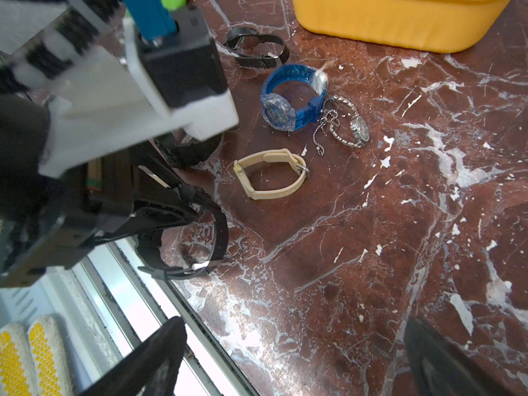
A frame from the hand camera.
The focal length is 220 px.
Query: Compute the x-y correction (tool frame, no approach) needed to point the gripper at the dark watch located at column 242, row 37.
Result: 0.065 m to the left, then 0.131 m up
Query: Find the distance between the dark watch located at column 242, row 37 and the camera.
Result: 0.274 m
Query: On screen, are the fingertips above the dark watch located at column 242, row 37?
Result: no
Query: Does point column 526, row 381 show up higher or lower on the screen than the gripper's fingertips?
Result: lower
